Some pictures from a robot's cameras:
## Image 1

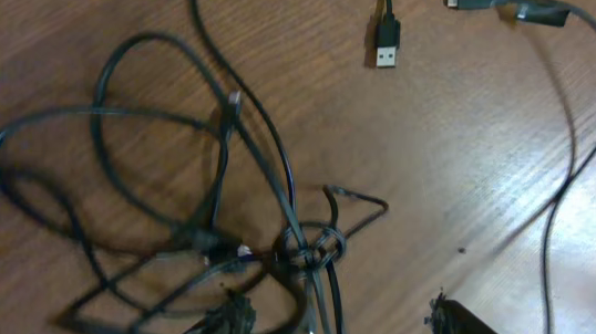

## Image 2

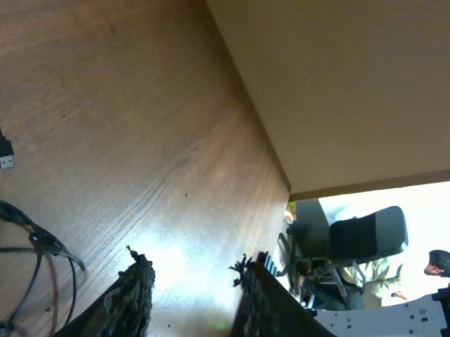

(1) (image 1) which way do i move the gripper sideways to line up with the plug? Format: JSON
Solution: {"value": "right"}
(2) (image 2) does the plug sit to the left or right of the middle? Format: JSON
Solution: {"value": "left"}
